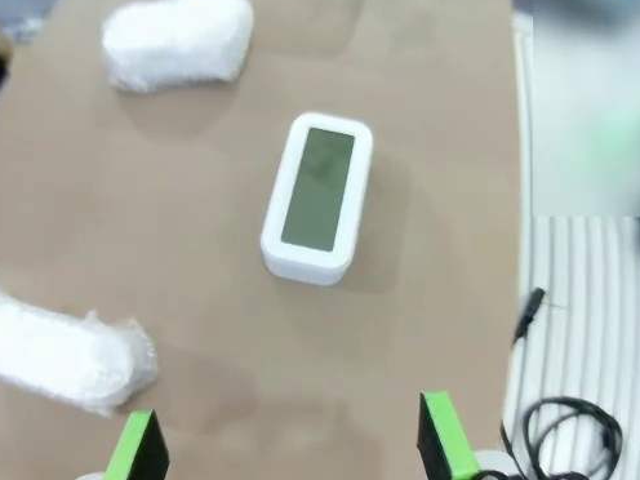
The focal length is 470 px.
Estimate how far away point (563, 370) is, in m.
0.492
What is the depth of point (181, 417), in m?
0.358
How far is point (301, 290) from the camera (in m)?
0.387
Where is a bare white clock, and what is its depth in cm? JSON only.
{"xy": [319, 196], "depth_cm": 36.0}
